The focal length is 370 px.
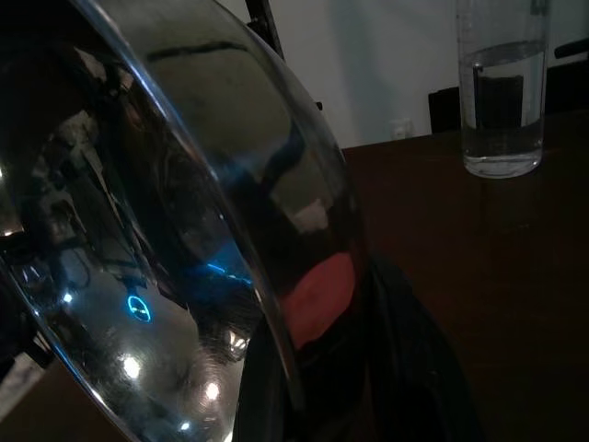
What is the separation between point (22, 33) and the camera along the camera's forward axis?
0.11 metres

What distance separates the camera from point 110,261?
0.18 metres

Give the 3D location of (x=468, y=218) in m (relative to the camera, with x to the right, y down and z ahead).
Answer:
(0.159, 0.000, 0.335)

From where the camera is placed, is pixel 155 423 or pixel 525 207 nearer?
pixel 155 423

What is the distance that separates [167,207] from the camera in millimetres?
156

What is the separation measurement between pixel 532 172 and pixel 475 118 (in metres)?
0.08

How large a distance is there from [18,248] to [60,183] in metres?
0.04

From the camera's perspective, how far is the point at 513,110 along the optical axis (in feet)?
1.08

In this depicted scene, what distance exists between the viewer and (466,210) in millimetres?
347

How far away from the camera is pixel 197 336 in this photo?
6.73 inches

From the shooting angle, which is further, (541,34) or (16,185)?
(541,34)

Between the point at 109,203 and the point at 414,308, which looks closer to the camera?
the point at 414,308

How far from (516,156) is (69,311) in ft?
1.24

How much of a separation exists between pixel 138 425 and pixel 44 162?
122mm

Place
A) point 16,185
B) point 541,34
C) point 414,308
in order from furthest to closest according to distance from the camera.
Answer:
1. point 541,34
2. point 16,185
3. point 414,308

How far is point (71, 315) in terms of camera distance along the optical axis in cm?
18.0

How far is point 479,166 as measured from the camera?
0.38 meters

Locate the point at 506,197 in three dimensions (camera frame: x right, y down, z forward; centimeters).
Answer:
(19.8, -1.9, 34.3)

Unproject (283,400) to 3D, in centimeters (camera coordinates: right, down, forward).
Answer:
(-0.2, 3.1, 6.4)

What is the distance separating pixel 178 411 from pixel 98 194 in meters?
0.10

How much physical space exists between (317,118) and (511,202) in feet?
1.06

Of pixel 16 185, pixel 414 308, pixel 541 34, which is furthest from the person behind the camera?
pixel 541 34

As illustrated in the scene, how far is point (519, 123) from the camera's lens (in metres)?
0.33
